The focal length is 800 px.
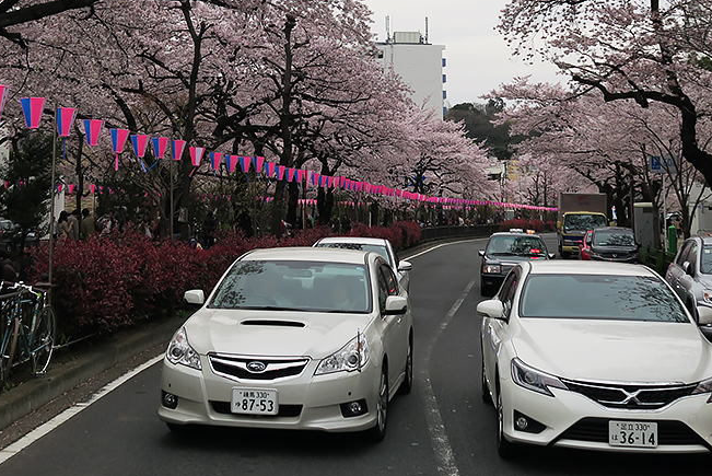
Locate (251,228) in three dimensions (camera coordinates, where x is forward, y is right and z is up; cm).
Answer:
(3086, -399, 39)

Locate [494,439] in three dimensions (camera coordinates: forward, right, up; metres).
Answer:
(6.60, 1.15, -1.66)

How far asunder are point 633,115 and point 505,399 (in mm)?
27284

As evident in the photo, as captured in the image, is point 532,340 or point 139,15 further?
point 139,15

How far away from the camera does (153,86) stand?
2599 cm

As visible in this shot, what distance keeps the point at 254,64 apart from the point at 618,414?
2218 centimetres

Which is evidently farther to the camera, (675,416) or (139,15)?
(139,15)

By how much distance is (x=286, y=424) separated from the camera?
592 cm

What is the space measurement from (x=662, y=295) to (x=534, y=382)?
6.83 feet

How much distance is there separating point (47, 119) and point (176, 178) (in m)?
6.35

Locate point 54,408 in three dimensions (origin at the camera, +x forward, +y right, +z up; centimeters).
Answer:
(788, -286, -162)

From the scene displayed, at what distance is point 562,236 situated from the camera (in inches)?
1438

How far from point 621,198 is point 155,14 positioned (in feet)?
126

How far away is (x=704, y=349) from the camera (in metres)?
5.98

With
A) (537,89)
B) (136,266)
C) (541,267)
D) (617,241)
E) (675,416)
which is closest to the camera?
(675,416)

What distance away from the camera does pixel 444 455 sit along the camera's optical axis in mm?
6154

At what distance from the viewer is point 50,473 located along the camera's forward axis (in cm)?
580

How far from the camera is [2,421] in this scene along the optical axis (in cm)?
709

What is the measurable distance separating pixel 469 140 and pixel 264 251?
5817 cm

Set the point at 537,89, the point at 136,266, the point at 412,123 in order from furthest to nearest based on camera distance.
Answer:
the point at 412,123
the point at 537,89
the point at 136,266

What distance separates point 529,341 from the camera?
6166 millimetres

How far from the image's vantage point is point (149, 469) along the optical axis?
5797mm

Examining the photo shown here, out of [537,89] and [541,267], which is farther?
[537,89]
